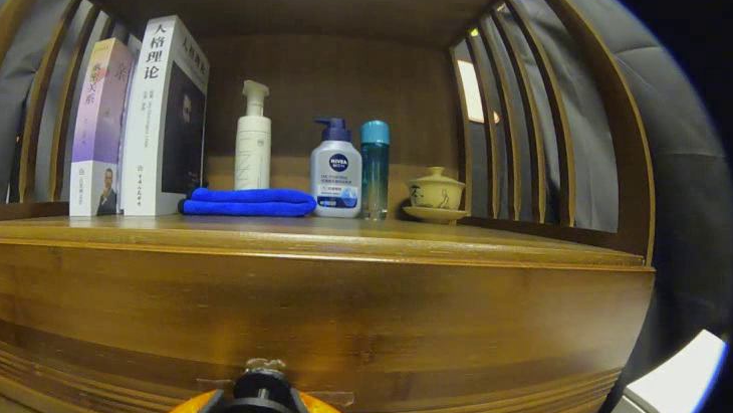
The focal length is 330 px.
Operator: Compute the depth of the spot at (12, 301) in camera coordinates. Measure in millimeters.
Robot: 99 mm
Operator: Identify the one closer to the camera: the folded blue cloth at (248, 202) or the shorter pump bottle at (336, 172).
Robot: the folded blue cloth
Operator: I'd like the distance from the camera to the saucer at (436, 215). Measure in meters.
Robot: 0.425 m
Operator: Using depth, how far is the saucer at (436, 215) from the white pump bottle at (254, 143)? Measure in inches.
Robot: 9.7 in
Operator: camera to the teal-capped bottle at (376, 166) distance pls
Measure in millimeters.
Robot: 413 mm
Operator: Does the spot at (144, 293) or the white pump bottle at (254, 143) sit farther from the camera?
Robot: the white pump bottle at (254, 143)
